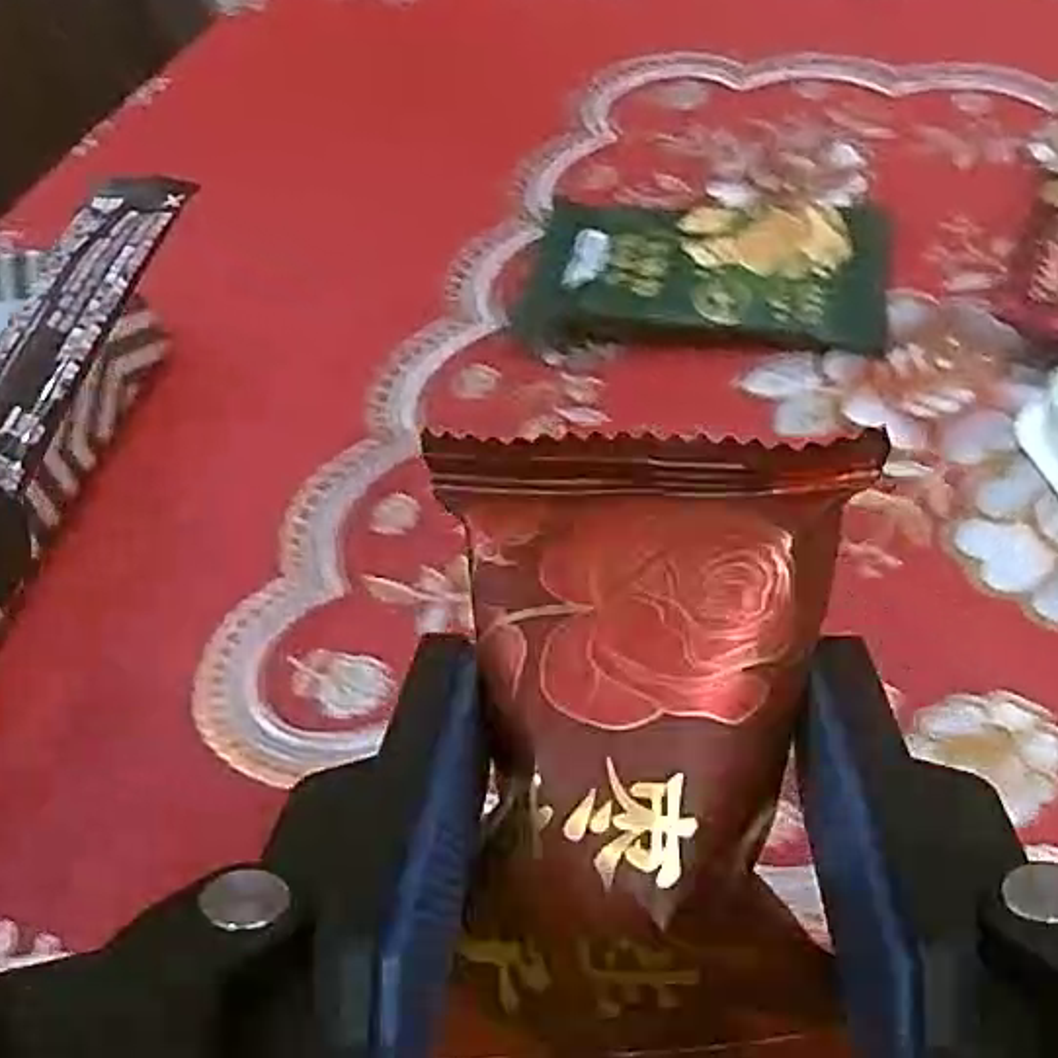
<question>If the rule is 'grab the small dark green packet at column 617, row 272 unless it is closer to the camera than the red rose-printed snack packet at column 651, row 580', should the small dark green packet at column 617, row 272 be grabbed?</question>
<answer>Yes</answer>
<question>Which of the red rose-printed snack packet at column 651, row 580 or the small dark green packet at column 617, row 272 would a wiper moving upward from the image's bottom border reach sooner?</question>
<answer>The red rose-printed snack packet</answer>
